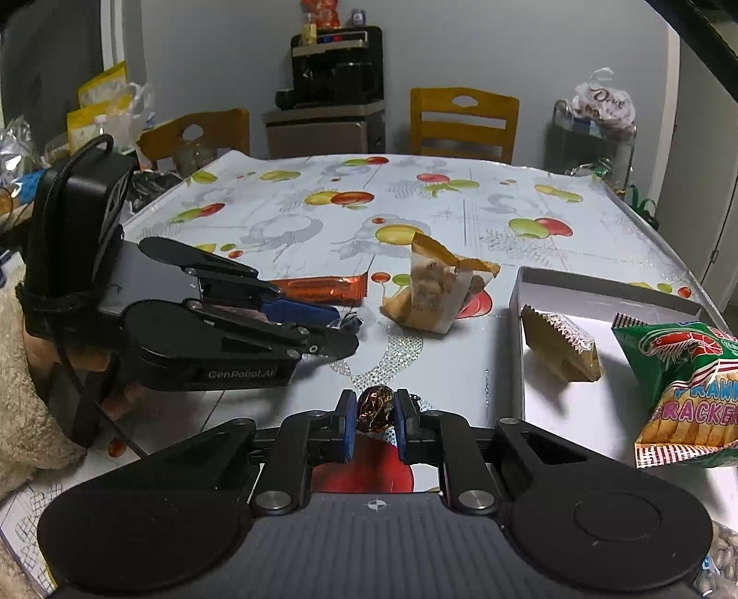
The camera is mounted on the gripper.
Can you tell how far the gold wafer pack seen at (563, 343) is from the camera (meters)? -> 0.177
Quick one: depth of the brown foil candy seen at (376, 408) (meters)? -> 0.143
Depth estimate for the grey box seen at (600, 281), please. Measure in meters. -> 0.233
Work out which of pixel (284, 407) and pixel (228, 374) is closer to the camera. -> pixel (228, 374)
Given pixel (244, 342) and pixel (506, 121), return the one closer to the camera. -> pixel (244, 342)
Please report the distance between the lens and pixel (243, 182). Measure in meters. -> 0.578
